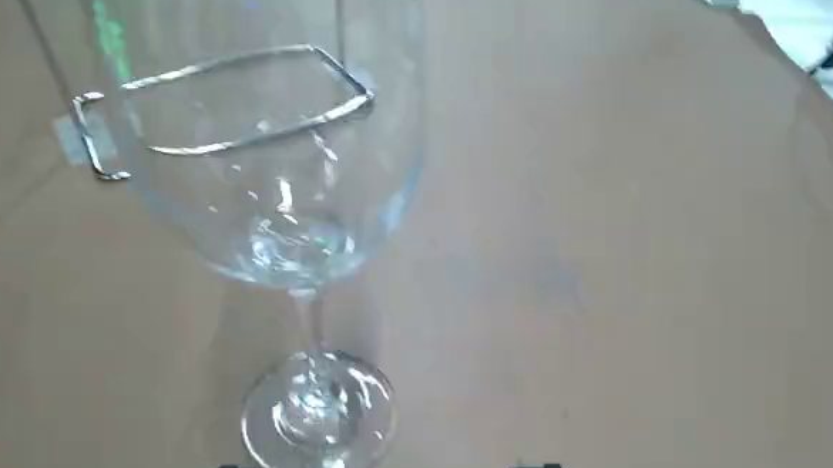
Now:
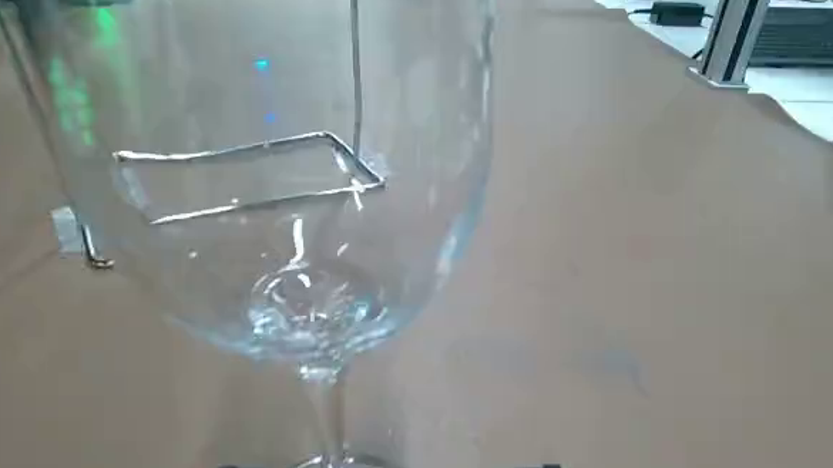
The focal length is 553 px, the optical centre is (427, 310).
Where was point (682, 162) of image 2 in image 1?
[656, 88]
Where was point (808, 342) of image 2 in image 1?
[729, 267]
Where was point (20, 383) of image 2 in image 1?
[48, 285]
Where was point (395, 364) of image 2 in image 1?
[370, 277]
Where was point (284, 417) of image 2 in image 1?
[275, 319]
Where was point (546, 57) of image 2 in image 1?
out of view
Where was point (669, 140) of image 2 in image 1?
[649, 62]
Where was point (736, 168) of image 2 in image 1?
[707, 96]
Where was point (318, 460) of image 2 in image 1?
[302, 354]
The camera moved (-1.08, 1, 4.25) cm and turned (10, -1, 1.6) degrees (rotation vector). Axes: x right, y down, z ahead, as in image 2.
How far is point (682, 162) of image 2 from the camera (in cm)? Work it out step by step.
Match in image 1: (656, 88)
Lens distortion: small
Corrected for the turn = (656, 88) rotated by (-10, 1, -1.6) degrees = (650, 187)
Shift in x = 650 − 682 = -32 px
Pixels from centre = 650 − 427 = 223 px
Depth = (focal length × move right − pixels from centre × move ahead) / shift = (553 × (-1.08) − 223 × 4.25) / (-32) = (-597.24 − 947.75) / (-32) = -1544.99 / (-32) = 48.3 cm
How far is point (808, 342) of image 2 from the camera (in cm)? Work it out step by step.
Match in image 1: (729, 267)
Lens distortion: small
Corrected for the turn = (729, 267) rotated by (-10, 1, -1.6) degrees = (742, 355)
Shift in x = 742 − 808 = -66 px
Pixels from centre = 742 − 427 = 315 px
Depth = (focal length × move right − pixels from centre × move ahead) / shift = (553 × (-1.08) − 315 × 4.25) / (-66) = (-597.24 − 1338.75) / (-66) = -1935.99 / (-66) = 29.3 cm
